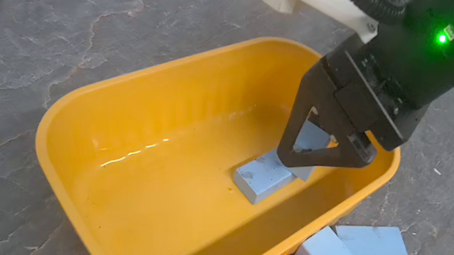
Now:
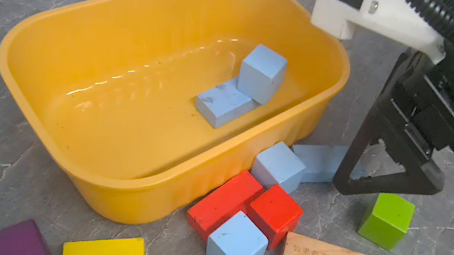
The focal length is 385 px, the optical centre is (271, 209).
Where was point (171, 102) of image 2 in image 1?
[206, 173]
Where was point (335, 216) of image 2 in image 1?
out of view
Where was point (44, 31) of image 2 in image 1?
[84, 106]
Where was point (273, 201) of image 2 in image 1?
out of view
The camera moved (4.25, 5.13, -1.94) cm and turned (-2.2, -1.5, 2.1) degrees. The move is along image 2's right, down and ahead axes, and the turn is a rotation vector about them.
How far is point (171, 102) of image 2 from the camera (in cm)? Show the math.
In image 1: (206, 173)
Lens distortion: small, but non-square pixels can throw off triangulation
Depth by eye ≈ 34.4 cm
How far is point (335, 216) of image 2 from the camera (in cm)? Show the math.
In image 1: out of view, so can't triangulate
Depth by eye ≈ 32.4 cm
